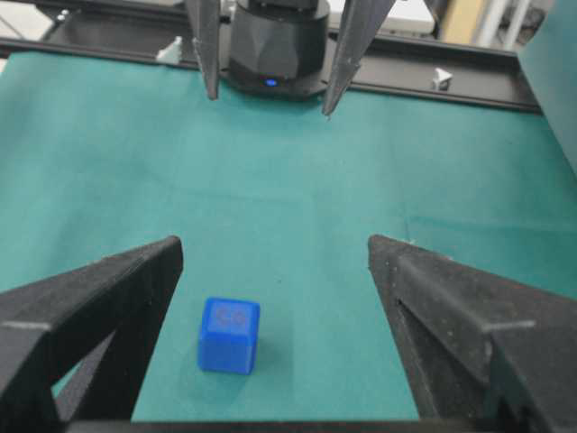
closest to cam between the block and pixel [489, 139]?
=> The block.
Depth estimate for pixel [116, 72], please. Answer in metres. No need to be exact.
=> Roughly 0.71 m.
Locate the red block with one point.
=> I can't find the red block in this picture.
